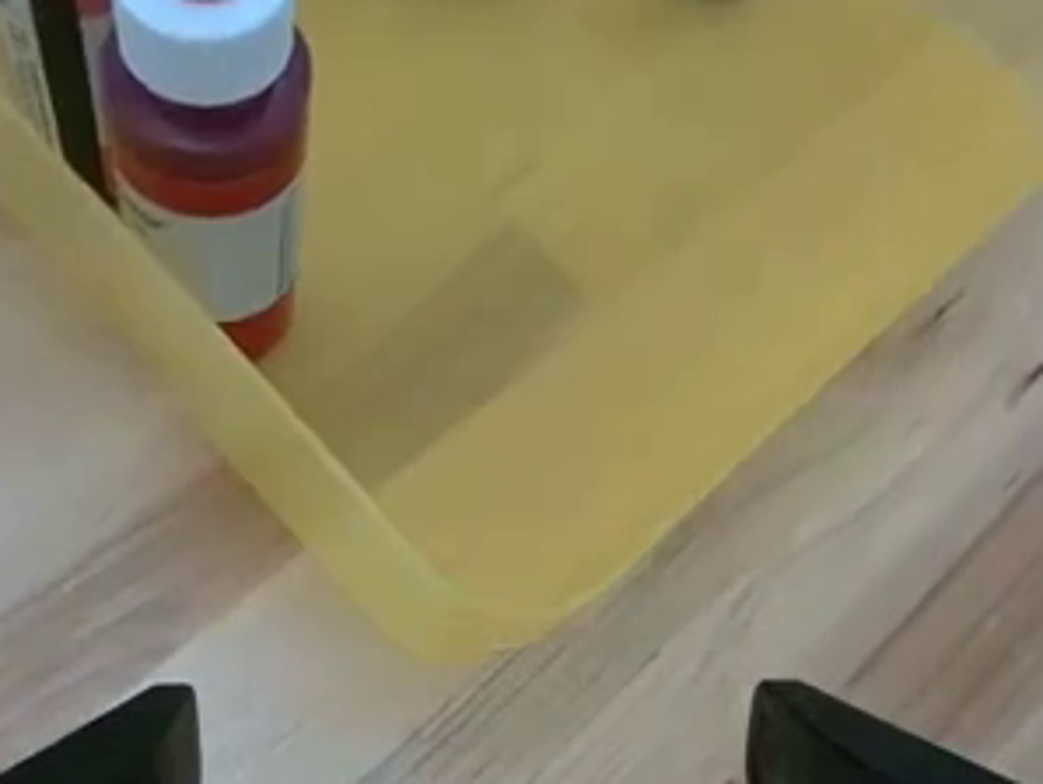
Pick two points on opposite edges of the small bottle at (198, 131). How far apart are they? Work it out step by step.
Physical span: about 3.1 cm
Edges: (110, 131), (306, 131)
Span in pixels = 306 - 110 = 196 px
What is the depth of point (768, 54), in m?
0.301
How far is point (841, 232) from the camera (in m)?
0.284
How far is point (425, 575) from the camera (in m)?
0.193
